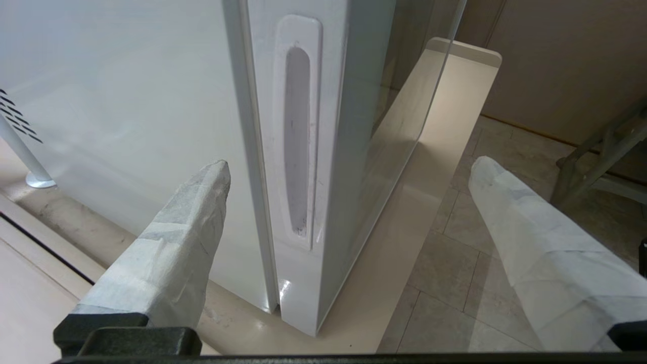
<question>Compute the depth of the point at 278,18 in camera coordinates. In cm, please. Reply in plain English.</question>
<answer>The z-distance from the camera to the point at 278,18 is 11.7 cm.</answer>
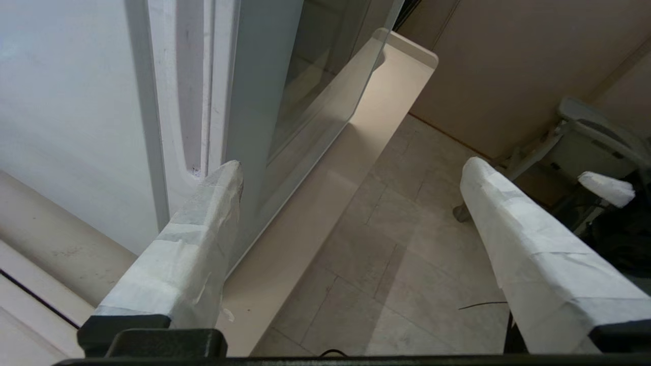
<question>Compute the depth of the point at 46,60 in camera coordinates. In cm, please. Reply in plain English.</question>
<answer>The z-distance from the camera to the point at 46,60 is 17.7 cm.</answer>
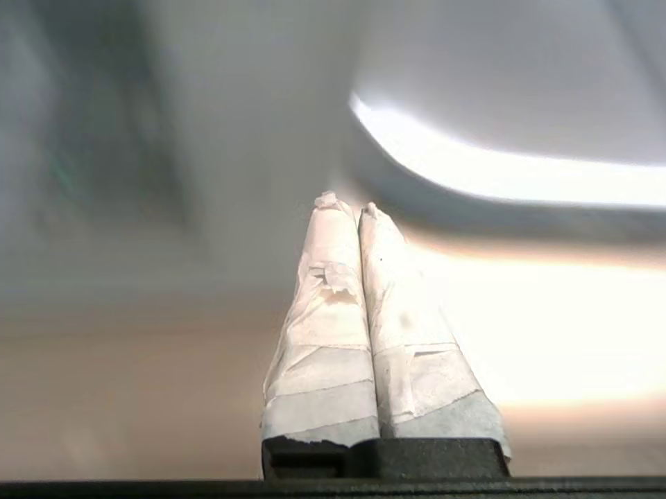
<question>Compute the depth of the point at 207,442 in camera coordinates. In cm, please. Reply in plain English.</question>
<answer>The z-distance from the camera to the point at 207,442 is 24.0 cm.</answer>
